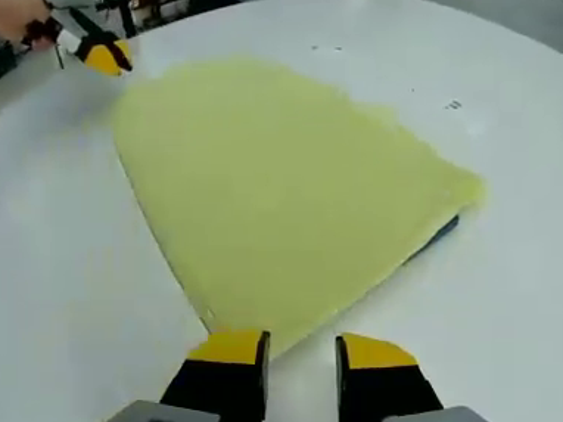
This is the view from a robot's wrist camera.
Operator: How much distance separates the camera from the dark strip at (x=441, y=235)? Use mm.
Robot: Roughly 181 mm
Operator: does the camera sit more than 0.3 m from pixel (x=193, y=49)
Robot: Yes
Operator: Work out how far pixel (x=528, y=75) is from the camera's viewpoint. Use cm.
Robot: Roughly 34.7 cm
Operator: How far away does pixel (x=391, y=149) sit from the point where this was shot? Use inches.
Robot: Roughly 9.3 in
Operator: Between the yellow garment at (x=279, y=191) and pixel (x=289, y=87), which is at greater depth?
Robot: Pixel (x=289, y=87)
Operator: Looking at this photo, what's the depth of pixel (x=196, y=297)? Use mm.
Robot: Roughly 170 mm
